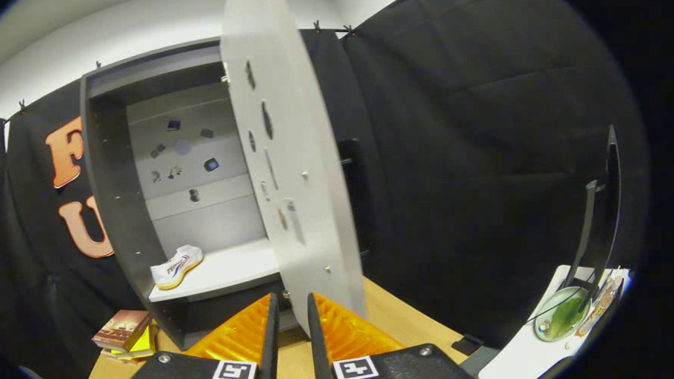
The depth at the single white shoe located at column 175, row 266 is 0.47 m.
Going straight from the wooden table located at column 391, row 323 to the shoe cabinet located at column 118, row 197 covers 0.77 m.
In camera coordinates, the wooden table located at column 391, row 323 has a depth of 0.54 m.
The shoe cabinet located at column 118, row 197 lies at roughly 0.42 m from the camera.
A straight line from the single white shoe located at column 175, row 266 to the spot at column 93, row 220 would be 0.57 m long.
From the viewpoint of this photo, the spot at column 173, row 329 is 0.43 m away.
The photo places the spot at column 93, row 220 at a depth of 0.60 m.
